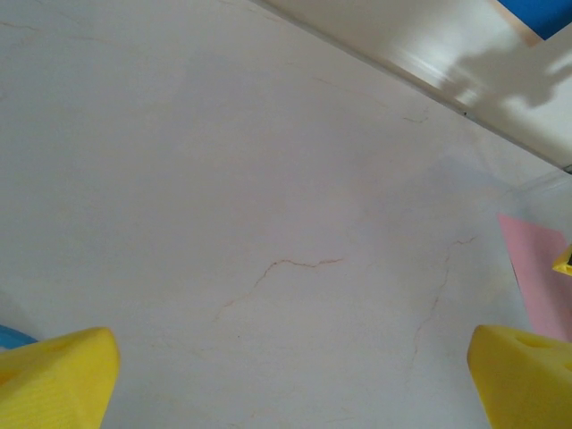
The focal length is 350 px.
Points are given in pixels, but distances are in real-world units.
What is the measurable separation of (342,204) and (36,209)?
0.794ft

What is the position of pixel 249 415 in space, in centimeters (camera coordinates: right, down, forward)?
(-2.3, 12.9, 22.3)

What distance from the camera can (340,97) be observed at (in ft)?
1.319

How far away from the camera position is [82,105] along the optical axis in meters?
0.243

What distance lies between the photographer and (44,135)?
0.729ft

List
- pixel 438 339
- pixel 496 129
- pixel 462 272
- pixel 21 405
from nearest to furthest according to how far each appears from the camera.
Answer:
pixel 21 405
pixel 438 339
pixel 462 272
pixel 496 129

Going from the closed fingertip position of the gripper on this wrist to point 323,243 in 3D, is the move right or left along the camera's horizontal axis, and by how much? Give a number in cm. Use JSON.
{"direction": "right", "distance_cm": 3.1}

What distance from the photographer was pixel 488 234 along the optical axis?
45.9 centimetres

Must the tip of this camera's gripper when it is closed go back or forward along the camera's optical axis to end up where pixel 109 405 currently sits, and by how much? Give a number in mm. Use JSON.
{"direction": "forward", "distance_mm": 95}

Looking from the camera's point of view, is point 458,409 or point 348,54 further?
point 348,54

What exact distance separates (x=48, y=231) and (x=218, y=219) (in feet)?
0.351

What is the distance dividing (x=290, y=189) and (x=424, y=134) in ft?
0.833

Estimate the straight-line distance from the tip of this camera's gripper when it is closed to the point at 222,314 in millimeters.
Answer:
155

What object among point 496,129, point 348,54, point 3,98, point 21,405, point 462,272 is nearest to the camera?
point 21,405

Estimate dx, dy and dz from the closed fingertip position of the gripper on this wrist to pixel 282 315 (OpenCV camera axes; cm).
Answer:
(-0.4, 4.0, 16.8)

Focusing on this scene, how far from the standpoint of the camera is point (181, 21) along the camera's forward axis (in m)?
0.321

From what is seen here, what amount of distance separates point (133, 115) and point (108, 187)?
6.3cm

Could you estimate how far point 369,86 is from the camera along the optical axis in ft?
1.456

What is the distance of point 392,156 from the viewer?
412 mm

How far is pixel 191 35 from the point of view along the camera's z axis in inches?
12.63

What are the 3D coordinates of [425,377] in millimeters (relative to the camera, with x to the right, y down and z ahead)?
(124, 146, 311)

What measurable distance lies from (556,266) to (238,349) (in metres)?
0.436

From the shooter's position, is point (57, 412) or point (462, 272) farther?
point (462, 272)

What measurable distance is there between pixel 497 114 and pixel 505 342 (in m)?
0.645

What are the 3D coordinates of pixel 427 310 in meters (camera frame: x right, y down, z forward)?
(0.139, 0.095, 0.344)

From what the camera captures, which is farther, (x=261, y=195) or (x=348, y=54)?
(x=348, y=54)

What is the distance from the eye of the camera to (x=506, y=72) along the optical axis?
1.719ft
